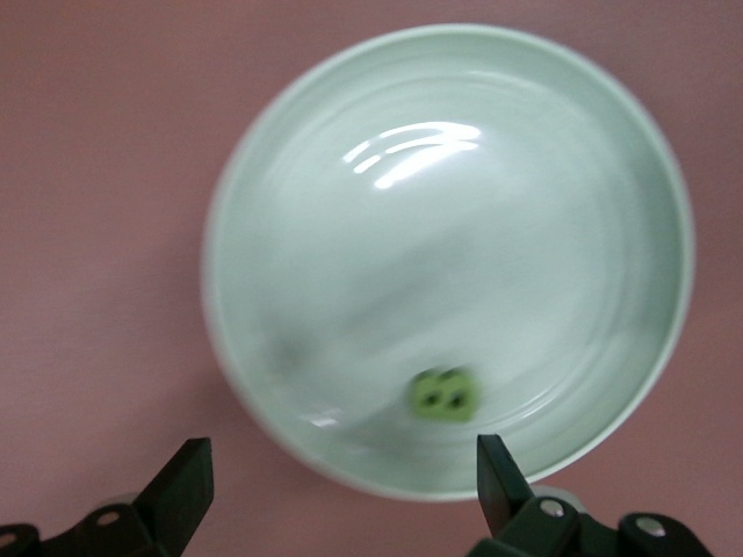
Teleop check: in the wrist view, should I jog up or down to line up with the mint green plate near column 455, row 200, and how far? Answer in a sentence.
Viewed through the wrist-mounted camera, the mint green plate is displaced vertically from the gripper's boresight by 9.1 cm up.

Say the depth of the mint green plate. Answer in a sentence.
In camera coordinates, the mint green plate has a depth of 20.0 cm.

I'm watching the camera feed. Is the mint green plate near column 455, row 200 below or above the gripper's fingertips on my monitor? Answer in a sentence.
The mint green plate near column 455, row 200 appears above the gripper's fingertips in the photo.

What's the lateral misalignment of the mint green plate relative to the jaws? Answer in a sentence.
The arm's lateral step to align the jaws with the mint green plate is 4.8 cm right.

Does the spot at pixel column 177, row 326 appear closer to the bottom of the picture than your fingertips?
No.

